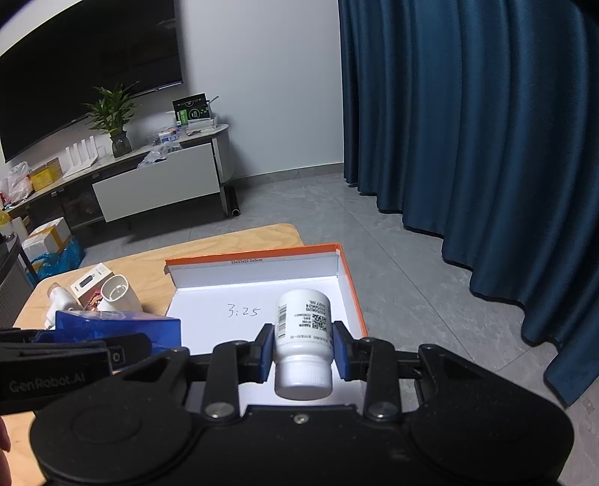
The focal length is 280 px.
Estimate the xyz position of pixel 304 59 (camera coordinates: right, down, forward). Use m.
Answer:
(0.013, -1.134, 1.250)

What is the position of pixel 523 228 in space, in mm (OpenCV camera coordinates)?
(625, -97, 599)

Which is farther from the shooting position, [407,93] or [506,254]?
[407,93]

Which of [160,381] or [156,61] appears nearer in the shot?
[160,381]

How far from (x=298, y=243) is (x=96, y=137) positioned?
61.26 inches

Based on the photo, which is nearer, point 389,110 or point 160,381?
point 160,381

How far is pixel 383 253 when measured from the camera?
103.6 cm

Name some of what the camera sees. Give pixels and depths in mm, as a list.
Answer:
- white bottle (303, 337): 123 mm

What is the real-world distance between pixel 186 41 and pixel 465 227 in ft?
5.304

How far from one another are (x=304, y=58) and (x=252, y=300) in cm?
150.1

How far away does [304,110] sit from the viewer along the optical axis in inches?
56.92

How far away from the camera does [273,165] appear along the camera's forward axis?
163.2 centimetres

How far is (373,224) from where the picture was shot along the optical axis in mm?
1214

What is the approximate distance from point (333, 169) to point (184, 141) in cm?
96.1

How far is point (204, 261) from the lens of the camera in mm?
334

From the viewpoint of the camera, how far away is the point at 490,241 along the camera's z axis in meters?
0.700

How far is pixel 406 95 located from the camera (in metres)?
0.945

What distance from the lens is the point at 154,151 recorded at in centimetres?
105.5
